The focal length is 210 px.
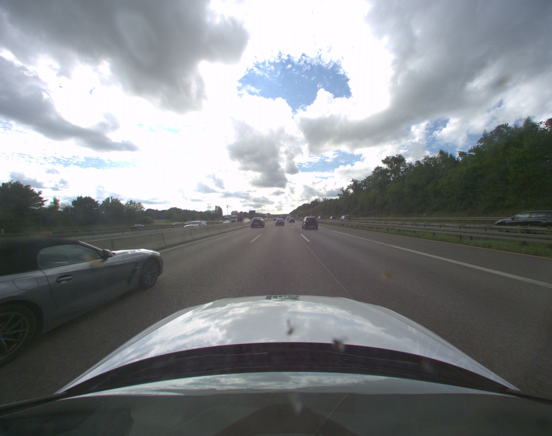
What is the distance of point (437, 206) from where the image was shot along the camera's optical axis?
34685 mm

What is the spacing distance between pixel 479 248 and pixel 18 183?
2597 inches

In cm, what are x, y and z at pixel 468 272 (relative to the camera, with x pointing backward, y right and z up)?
(-535, 489, -143)

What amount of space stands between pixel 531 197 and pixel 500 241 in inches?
804

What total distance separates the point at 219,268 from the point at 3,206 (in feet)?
179

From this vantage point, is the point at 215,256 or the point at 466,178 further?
the point at 466,178

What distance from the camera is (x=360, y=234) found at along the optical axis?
56.7ft

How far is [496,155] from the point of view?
2952 centimetres

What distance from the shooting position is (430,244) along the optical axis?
1064 cm

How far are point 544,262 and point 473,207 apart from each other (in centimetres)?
2905

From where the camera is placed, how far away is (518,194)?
76.5 feet

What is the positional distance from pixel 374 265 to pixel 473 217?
2797cm

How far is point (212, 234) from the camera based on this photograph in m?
19.5

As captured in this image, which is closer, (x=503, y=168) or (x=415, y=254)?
(x=415, y=254)

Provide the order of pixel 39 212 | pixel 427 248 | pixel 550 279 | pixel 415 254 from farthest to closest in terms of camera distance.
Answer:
pixel 39 212
pixel 427 248
pixel 415 254
pixel 550 279

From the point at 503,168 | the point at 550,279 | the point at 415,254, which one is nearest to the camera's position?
the point at 550,279

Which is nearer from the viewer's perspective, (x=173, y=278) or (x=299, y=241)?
(x=173, y=278)

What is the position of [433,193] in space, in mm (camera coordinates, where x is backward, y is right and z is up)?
(-37254, 27617, 4167)

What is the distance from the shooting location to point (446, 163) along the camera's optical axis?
121ft

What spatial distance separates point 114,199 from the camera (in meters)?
61.2

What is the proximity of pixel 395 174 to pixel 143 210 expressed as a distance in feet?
280

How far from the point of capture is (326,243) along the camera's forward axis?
11749 millimetres

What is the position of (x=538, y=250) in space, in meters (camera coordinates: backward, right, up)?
(-7.74, 9.69, -1.26)
